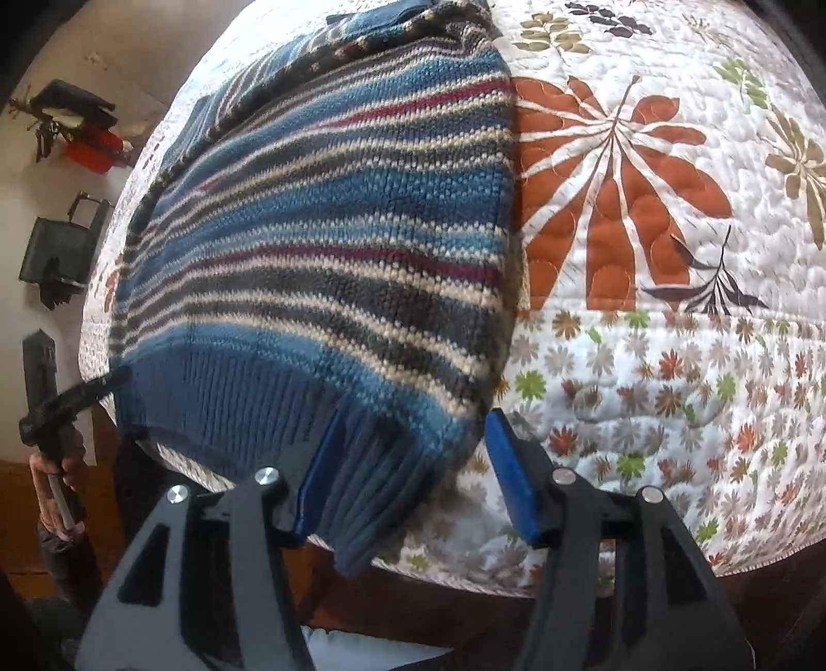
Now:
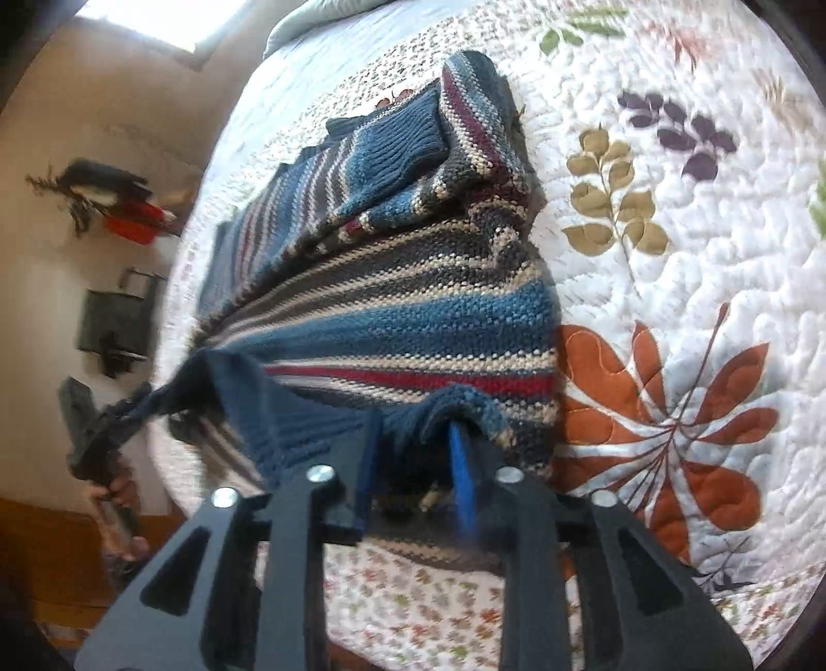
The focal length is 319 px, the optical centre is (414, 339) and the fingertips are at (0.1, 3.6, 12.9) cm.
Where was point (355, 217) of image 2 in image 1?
[353, 39]
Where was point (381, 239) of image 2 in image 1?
[370, 54]
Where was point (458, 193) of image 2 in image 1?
[440, 19]
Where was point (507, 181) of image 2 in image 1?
[476, 13]
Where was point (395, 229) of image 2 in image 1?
[385, 43]
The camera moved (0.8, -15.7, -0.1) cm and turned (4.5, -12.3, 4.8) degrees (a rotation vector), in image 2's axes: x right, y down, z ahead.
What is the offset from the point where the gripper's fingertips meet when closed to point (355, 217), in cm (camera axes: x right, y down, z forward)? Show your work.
In image 1: (353, 39)
Lens distortion: too large to triangulate
Depth by eye ≈ 21.2 cm
Right of the camera ≈ -4.2 cm
Down from the camera ≈ -8.7 cm
Offset = (right, down, depth) - fingertips = (-4.2, -8.7, 21.2) - (0.1, 3.6, 12.9) = (-4.3, -12.3, 8.3) cm
Would closing now pinch that exact spot? no
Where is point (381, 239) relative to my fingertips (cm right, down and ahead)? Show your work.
In image 1: (370, 54)
Lens distortion: too large to triangulate
Depth by eye ≈ 21.6 cm
Right of the camera ≈ -2.4 cm
Down from the camera ≈ -7.1 cm
Offset = (right, down, depth) - fingertips = (-2.4, -7.1, 21.6) - (0.1, 3.6, 12.9) = (-2.5, -10.7, 8.7) cm
Would closing now pinch that exact spot? no
